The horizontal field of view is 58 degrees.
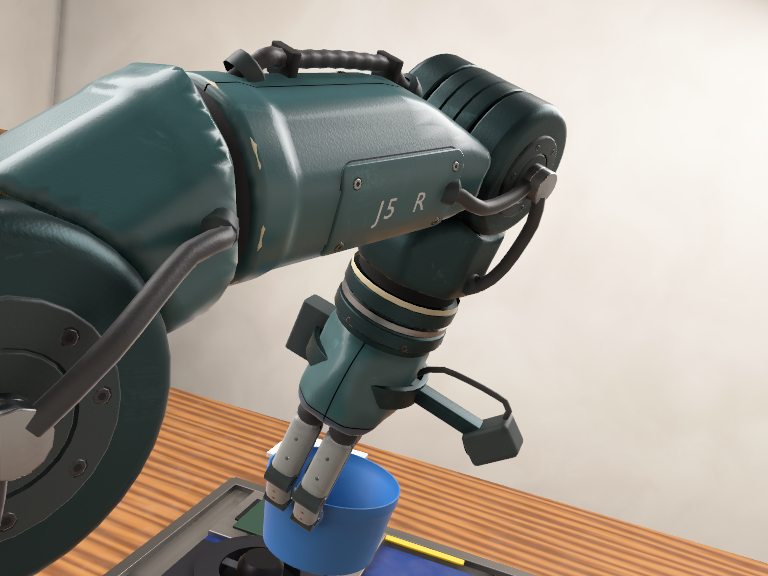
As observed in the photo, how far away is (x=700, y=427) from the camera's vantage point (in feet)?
7.053

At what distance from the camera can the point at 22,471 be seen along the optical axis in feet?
0.450

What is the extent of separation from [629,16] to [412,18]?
0.675 metres

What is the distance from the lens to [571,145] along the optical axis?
2.158 meters

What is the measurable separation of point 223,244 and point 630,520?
2.374 meters

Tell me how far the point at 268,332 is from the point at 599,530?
57.98 inches

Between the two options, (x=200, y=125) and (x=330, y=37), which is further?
(x=330, y=37)

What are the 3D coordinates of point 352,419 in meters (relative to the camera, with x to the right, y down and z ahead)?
(-0.015, 0.064, 0.336)

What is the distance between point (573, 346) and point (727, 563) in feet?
3.042

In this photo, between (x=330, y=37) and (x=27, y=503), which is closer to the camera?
(x=27, y=503)

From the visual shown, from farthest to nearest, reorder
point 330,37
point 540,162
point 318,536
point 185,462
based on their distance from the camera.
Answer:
point 330,37, point 185,462, point 318,536, point 540,162

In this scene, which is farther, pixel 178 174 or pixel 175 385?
pixel 175 385

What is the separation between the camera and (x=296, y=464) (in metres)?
0.358

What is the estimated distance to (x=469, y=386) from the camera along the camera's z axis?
235.7cm

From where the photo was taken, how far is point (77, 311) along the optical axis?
0.150m

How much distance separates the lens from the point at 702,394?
2.136 m

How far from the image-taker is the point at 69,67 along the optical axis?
105.40 inches

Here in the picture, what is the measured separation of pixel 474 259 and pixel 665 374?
6.729ft

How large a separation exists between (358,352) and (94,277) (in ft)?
0.630

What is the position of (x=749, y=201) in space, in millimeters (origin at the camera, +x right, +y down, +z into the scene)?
(1078, -255, 2029)

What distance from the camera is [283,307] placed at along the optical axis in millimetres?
2531

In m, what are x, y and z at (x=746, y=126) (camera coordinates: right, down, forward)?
(1.057, -0.471, 2.006)

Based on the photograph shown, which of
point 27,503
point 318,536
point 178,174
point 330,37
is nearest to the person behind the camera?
point 27,503
